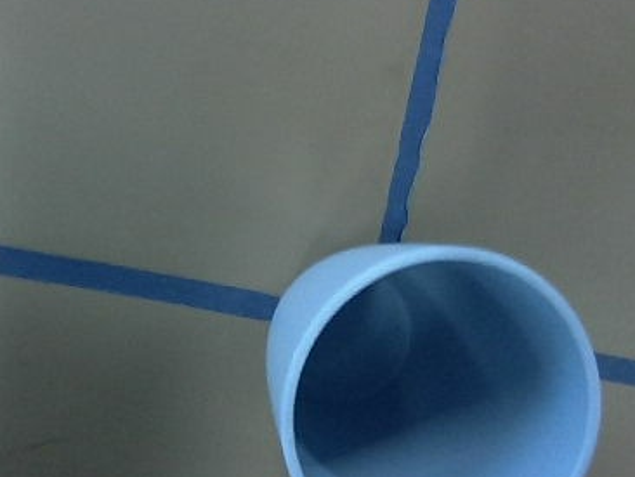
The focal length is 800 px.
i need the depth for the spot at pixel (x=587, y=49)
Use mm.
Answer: 324
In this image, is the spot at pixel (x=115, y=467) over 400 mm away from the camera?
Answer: no
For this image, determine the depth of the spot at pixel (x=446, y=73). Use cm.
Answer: 31.6
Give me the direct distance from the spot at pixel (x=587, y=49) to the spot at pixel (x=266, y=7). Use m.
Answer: 0.129
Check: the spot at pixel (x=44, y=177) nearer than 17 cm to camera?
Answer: no
